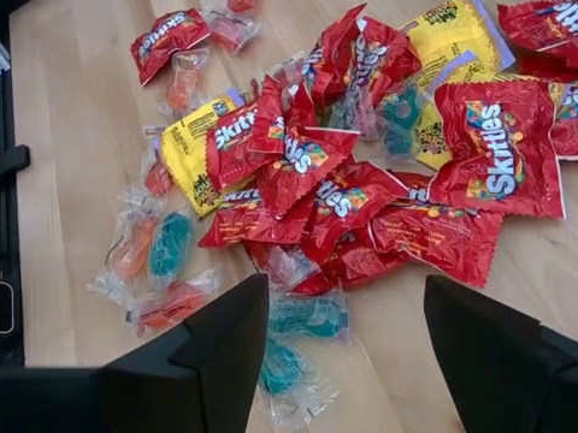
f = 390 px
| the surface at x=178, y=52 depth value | 14 inches |
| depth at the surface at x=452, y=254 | 8 inches |
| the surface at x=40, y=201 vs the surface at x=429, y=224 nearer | the surface at x=429, y=224 |
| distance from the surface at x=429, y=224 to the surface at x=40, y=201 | 13 inches |
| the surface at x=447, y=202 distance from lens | 8 inches |
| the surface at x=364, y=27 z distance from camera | 11 inches |
